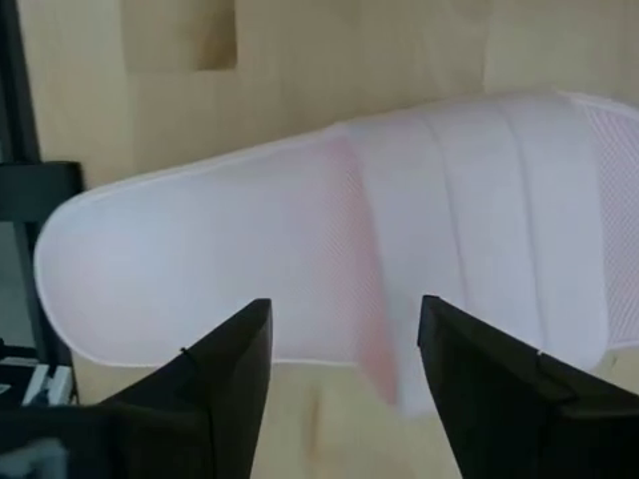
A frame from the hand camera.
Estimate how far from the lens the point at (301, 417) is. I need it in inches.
Roughly 8.1 inches
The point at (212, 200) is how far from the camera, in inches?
Roughly 6.2 inches
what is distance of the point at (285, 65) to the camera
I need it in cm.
Roughly 16.6 centimetres
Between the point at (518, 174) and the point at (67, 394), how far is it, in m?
Roughly 0.224 metres
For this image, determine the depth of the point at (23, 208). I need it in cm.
Roughly 18.7 centimetres
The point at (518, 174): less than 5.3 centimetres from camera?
Nope
